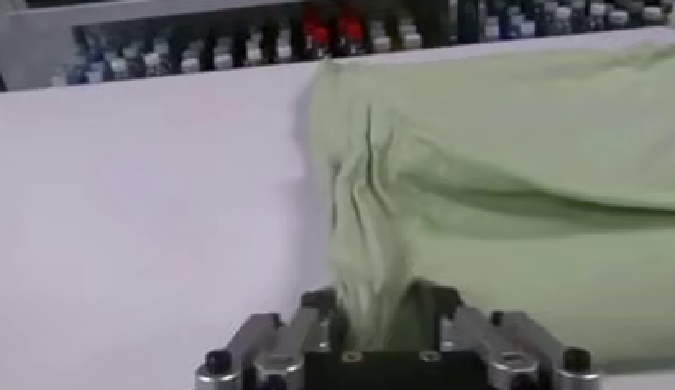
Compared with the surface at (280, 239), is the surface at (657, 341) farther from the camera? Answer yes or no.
no
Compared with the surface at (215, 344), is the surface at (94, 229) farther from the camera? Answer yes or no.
yes
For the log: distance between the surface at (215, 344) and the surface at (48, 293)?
Just about 9.9 cm.
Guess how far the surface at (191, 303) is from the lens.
Approximately 26.0 cm.
